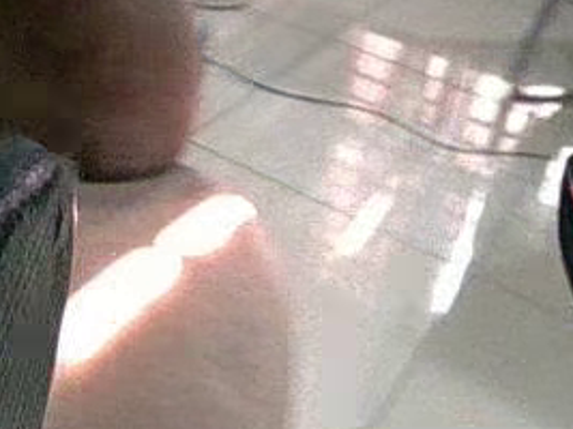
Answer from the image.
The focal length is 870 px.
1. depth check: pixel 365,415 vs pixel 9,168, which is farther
Pixel 365,415
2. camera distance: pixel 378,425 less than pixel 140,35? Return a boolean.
False
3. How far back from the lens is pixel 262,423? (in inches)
26.0 in
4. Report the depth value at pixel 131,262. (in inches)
28.0 in
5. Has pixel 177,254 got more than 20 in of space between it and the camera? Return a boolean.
True
